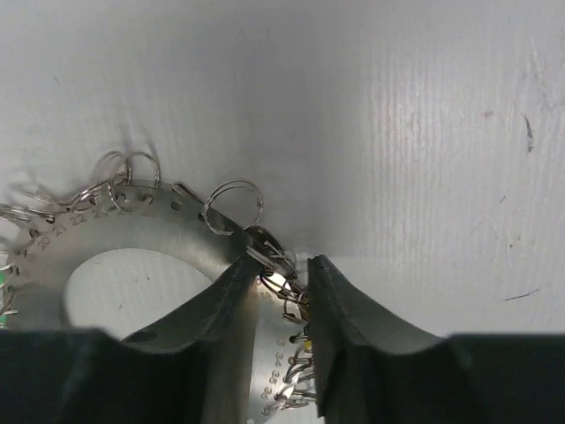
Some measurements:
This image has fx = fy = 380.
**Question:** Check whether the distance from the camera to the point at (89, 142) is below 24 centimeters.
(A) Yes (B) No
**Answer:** (A)

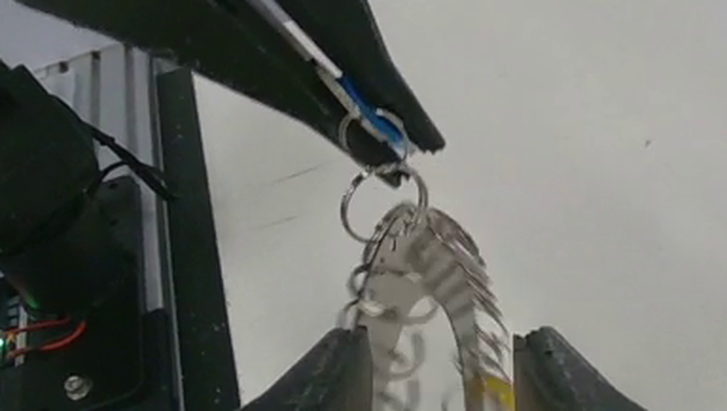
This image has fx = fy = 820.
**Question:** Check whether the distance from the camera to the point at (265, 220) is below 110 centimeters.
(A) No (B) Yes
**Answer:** (B)

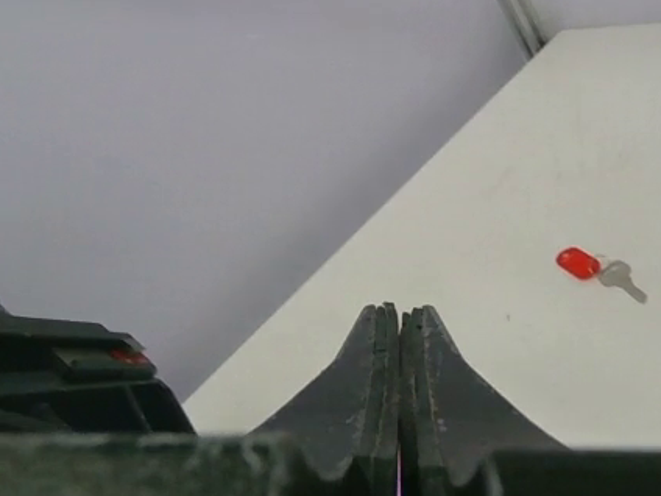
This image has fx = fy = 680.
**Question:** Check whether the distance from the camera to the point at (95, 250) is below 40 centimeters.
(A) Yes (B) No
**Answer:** (B)

